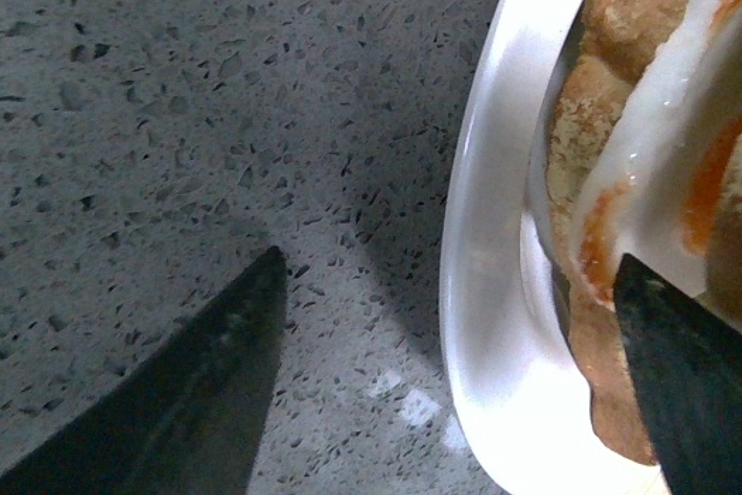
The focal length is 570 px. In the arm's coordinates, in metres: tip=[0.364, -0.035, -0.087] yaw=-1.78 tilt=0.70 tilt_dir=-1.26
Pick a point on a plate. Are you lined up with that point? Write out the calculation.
Plate: pixel (517, 386)
Spot straight below the gripper: (450, 270)
Error right in the image ≈ 0.018 m
Error up in the image ≈ -0.029 m
Image right, in the arm's axes = (cos(yaw), sin(yaw)) = (cos(-1.78), sin(-1.78)) = (-0.208, -0.978)
Image up, in the arm's axes = (-sin(yaw), cos(yaw)) = (0.978, -0.208)
Move = error right × image right + error up × image up = 0.018 × (-0.208, -0.978) + (-0.029) × (0.978, -0.208) = (-0.032, -0.012) m
New position = tip + move = (0.364, -0.035) + (-0.032, -0.012) = (0.332, -0.047) m
Distance to move = √((-0.032)² + (-0.012)²) = 0.034 m
Lined up (within 0.02 m)? 0.034 ≥ 0.02, so no
